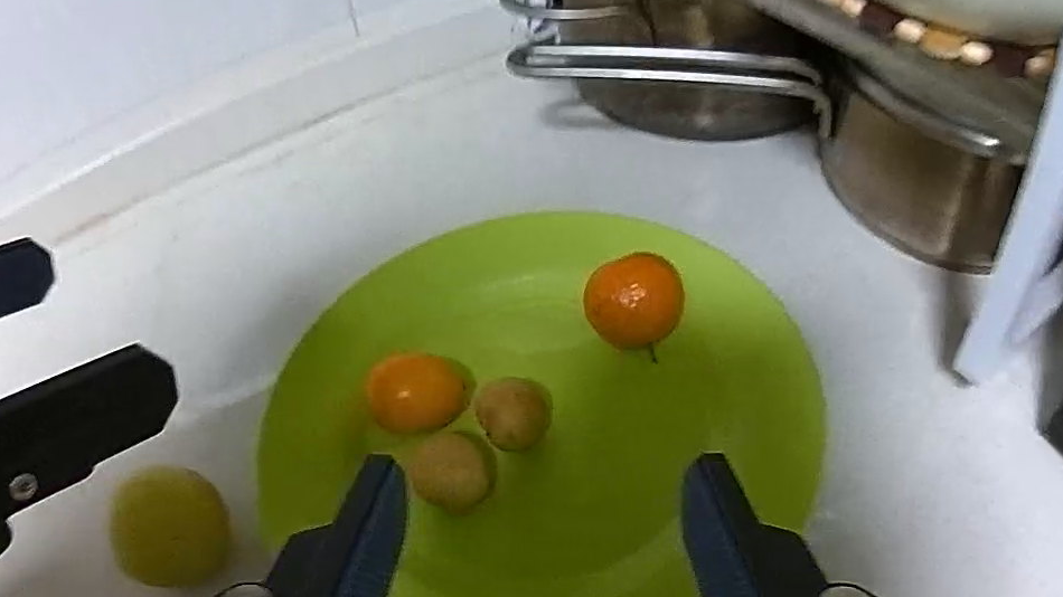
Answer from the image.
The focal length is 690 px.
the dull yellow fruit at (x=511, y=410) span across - 28 mm.
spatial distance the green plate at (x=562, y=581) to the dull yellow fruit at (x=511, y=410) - 64 mm.
